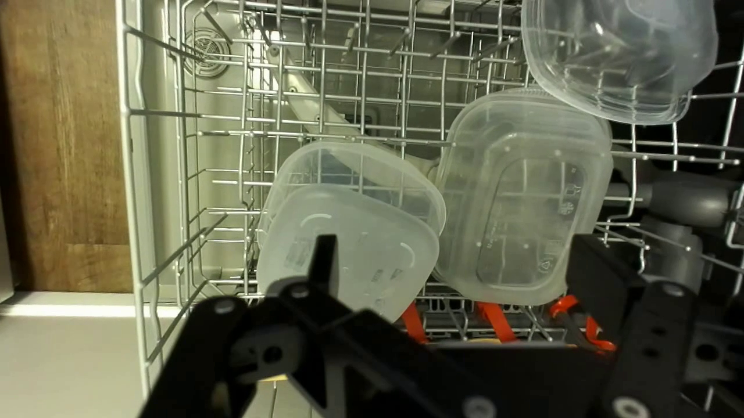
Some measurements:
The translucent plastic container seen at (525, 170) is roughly 15.1 cm across.
